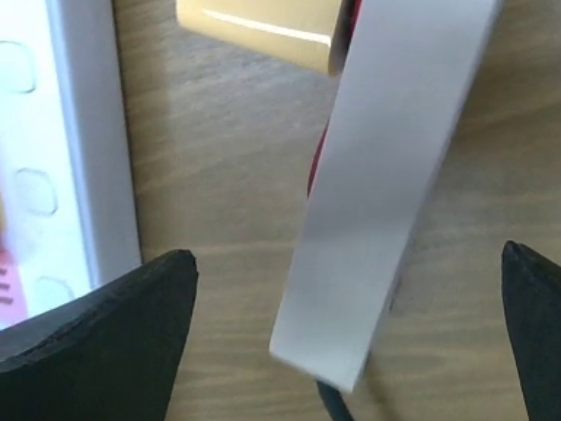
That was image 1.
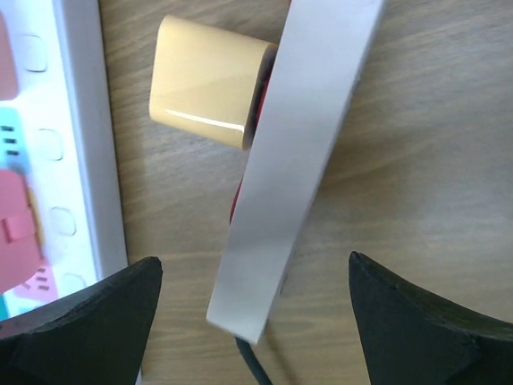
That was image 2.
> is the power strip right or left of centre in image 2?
Left.
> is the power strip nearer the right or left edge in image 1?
Left.
